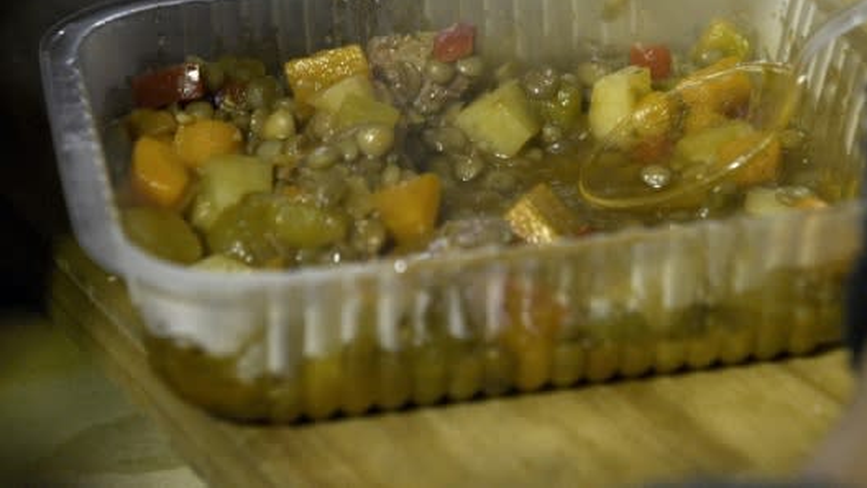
Q: Set the gripper width for the diced potato at (500, 120): how wide is it? Measure in cm.
A: 1.5 centimeters
Q: Compare the depth of the diced potato at (500, 120) and the plastic food container at (501, 286). Which is farther?
A: the diced potato
